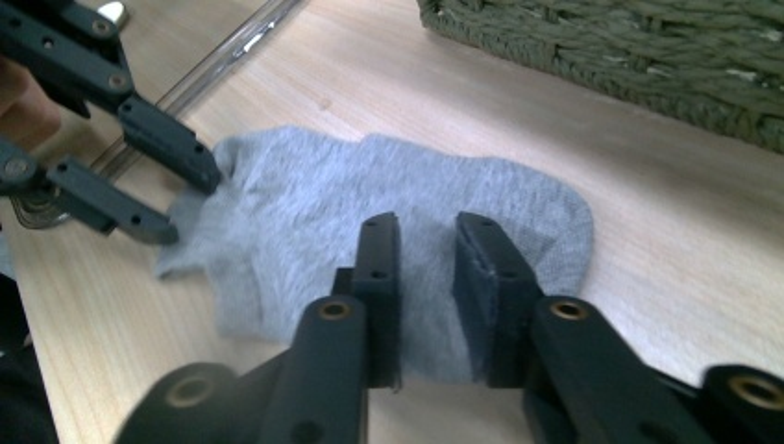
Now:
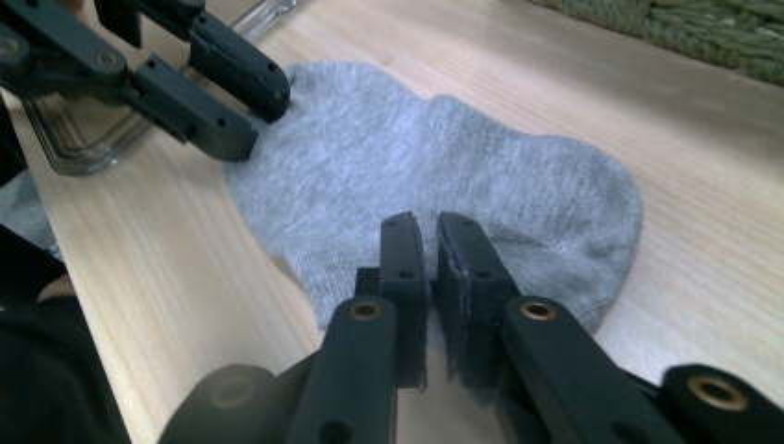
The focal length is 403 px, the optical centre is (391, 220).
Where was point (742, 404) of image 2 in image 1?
on the gripper
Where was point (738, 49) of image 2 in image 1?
[634, 88]
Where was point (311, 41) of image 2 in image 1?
[259, 88]
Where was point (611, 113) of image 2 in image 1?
[527, 151]
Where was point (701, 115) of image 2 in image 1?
[609, 150]
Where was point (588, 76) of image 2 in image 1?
[508, 114]
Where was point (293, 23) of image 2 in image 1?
[244, 69]
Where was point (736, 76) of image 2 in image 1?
[641, 111]
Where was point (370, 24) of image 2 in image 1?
[313, 69]
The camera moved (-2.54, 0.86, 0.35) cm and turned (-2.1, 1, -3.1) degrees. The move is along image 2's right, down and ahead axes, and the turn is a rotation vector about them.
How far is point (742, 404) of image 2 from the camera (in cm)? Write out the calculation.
Match in image 1: it moves with the camera, so can't triangulate
Depth by eye ~ 5.0 cm
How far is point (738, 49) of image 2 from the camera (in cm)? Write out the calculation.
Match in image 1: (634, 88)
Lens distortion: small
Corrected for the turn = (634, 88) rotated by (2.1, -1, 3.1) degrees = (635, 86)
Disparity in x = 635 - 738 = -103 px
Pixels from centre = 635 - 391 = 244 px
Depth = (focal length * move right - pixels from centre * move ahead) / disparity = (403 * (-2.54) - 244 * 0.35) / (-103) = (-1023.62 - 85.4) / (-103) = -1109.02 / (-103) = 10.8 cm
